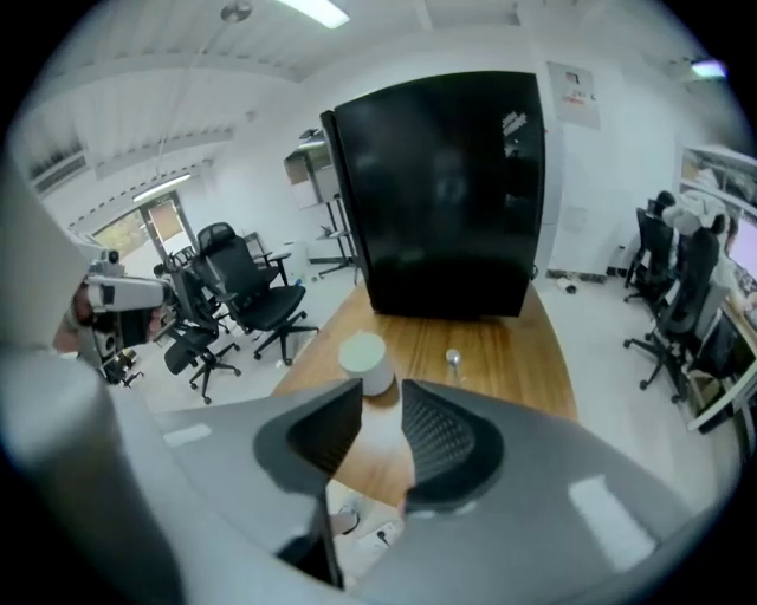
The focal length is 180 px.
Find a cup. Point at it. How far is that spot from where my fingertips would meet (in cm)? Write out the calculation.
Where the fingertips would meet: pixel (369, 379), depth ≈ 10.7 cm
Cup: pixel (364, 362), depth ≈ 26.7 cm
Ahead = object depth - fingertip depth = 26.7 - 10.7 = 16.0 cm
Right of the fingertips ≈ -1.7 cm
Down from the fingertips ≈ 5.0 cm
Distance = √(ahead² + right² + down²) = √(16.0² + (-1.7)² + 5.0²) = 16.8 cm
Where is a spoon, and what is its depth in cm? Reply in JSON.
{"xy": [452, 359], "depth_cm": 32.3}
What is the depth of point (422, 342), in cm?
38.8
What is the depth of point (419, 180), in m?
0.265
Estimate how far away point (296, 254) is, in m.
2.682
